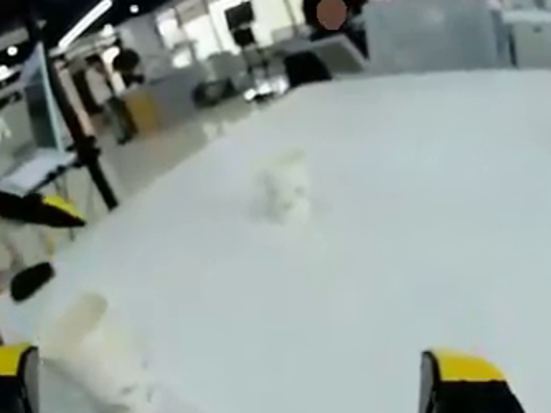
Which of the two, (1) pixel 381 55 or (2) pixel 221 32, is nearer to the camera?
(1) pixel 381 55

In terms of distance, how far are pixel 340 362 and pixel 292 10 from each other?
599.6 centimetres

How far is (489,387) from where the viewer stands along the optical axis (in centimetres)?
7.8

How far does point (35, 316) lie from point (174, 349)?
0.28m

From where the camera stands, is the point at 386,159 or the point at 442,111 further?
the point at 442,111

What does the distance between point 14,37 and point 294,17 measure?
15.230ft

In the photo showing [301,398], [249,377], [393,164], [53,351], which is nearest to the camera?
[53,351]

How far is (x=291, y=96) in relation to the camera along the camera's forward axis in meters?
1.18

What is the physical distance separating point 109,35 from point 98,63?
525 millimetres

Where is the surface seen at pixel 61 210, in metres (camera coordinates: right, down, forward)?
(-0.197, 0.005, 0.282)

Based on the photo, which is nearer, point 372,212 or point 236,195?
point 372,212

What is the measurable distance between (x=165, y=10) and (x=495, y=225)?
19.841ft

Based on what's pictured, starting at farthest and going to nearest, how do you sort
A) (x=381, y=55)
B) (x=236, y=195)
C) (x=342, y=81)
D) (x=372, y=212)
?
(x=342, y=81), (x=381, y=55), (x=236, y=195), (x=372, y=212)

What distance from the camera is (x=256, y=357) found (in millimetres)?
292

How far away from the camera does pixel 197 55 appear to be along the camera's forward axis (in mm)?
5403

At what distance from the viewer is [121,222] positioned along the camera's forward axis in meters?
0.64

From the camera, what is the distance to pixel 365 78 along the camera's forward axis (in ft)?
3.70

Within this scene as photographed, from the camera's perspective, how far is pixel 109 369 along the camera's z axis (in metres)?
0.21

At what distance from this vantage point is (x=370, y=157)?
580mm

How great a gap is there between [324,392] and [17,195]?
319 mm

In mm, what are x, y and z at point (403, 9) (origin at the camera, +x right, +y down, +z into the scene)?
(436, -625, 953)

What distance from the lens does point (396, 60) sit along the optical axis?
1.03 meters

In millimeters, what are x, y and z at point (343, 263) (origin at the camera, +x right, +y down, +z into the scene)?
(75, 61, 372)
